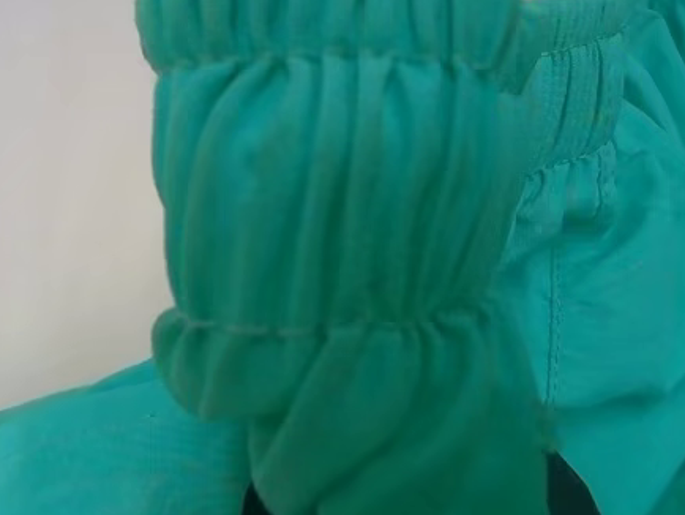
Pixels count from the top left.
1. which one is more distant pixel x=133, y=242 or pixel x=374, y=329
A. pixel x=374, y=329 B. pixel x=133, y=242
B
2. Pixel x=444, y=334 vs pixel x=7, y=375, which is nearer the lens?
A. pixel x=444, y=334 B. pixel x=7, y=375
A
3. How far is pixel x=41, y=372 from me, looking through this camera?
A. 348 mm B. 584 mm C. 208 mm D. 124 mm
C
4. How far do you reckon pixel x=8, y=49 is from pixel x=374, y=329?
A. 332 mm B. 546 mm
A
